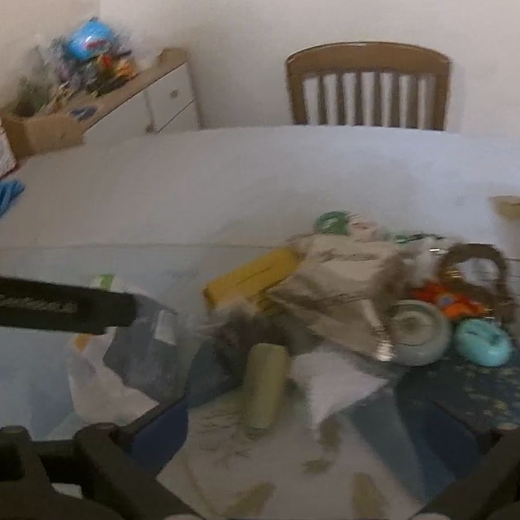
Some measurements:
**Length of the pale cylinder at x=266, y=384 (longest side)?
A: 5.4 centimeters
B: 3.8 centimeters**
A

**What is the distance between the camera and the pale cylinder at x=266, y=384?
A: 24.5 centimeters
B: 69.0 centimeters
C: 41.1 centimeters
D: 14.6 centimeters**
A

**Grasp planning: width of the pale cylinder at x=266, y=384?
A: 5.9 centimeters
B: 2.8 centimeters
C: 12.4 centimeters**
B

